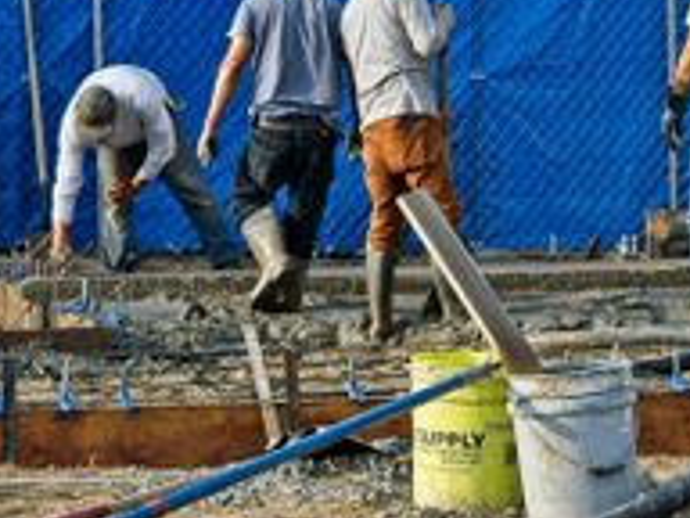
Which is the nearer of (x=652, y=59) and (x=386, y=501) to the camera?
(x=386, y=501)

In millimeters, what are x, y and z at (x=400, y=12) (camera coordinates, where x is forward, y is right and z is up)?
(13475, 240, 1061)

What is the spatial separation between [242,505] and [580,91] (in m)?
10.5

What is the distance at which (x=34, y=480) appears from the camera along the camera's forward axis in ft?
33.7

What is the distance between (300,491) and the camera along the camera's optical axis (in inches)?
397

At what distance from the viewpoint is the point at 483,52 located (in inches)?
784

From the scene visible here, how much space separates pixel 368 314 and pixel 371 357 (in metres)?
1.03

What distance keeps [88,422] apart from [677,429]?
2063 mm

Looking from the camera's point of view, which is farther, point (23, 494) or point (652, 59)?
point (652, 59)

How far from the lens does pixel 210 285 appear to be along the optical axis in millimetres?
15278

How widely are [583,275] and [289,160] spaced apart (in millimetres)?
2226

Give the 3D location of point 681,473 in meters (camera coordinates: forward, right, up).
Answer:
(9.43, 1.01, -0.65)

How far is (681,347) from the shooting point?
39.2 ft

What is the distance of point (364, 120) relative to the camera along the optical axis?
44.5 ft

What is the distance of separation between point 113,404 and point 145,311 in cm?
365

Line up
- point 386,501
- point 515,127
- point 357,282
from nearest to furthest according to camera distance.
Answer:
point 386,501
point 357,282
point 515,127

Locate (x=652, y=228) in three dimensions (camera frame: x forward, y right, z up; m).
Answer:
(18.80, 1.85, 0.18)

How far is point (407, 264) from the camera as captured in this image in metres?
17.2

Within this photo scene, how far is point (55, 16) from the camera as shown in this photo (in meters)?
19.2

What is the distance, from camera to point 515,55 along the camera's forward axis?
19.9 meters

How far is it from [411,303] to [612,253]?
464 centimetres

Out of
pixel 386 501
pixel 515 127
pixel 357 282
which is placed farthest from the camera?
pixel 515 127
